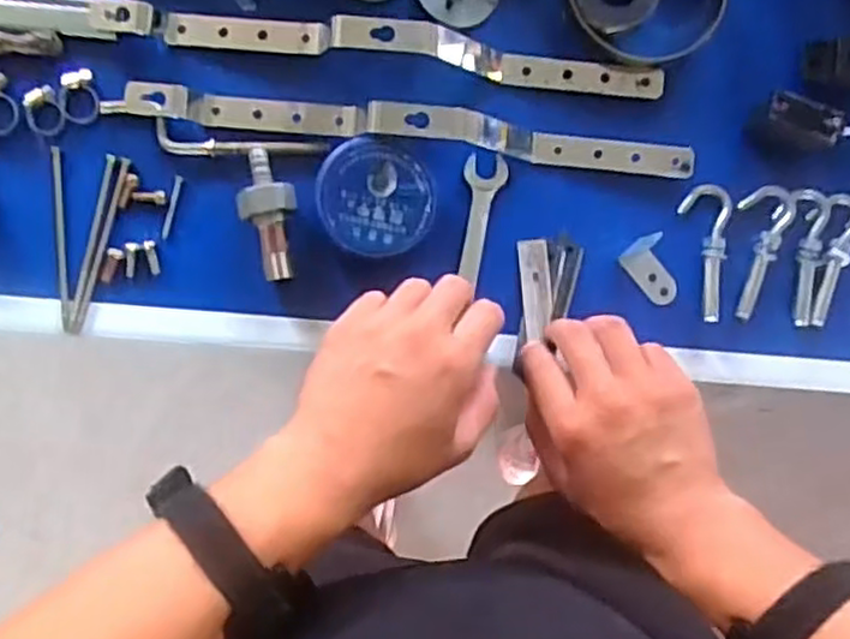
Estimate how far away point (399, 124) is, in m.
0.49
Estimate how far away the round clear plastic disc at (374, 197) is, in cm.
49.9
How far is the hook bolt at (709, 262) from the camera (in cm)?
53.3
